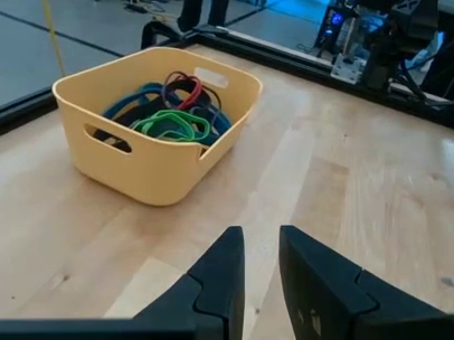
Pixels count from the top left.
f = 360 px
Lining my fingers up with the yellow bin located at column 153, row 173 takes a sideways move of 6.8 centimetres to the left.
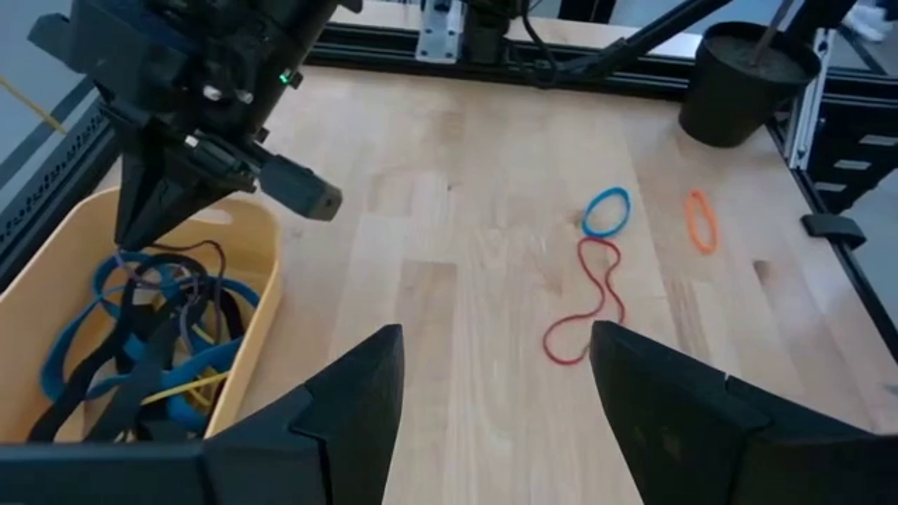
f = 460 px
Lining my fingers up with the yellow bin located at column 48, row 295 takes a sideways move of 27.5 centimetres to the left.
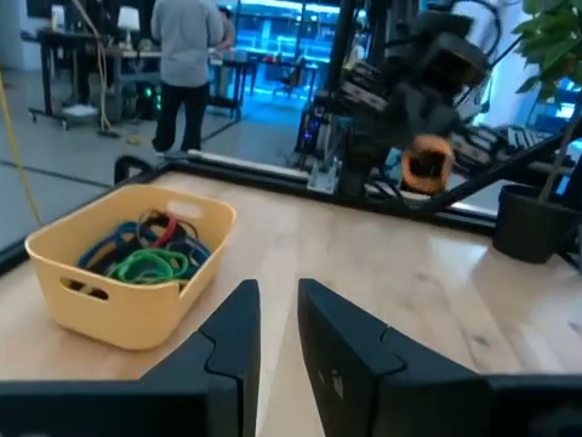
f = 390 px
Lining my fingers up with the yellow bin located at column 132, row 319 takes a sideways move of 9.6 centimetres to the left.
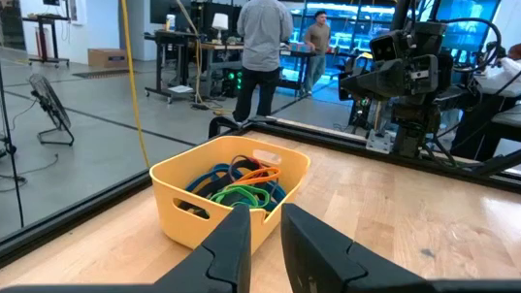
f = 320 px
Lining my fingers up with the yellow bin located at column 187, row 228 takes a sideways move of 6.0 centimetres to the left.
